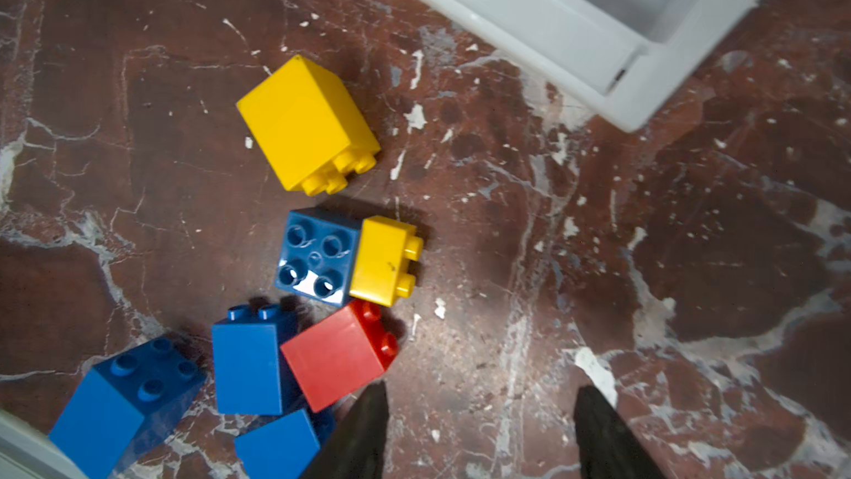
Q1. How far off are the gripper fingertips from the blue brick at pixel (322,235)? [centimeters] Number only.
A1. 9.6

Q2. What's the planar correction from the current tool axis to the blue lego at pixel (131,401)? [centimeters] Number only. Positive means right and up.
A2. (-14.7, -5.7)

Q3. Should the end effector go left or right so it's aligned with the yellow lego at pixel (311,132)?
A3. left

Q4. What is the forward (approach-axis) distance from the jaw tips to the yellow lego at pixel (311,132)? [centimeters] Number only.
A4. 7.3

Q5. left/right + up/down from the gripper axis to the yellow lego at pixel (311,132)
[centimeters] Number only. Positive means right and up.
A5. (-6.5, 4.2)

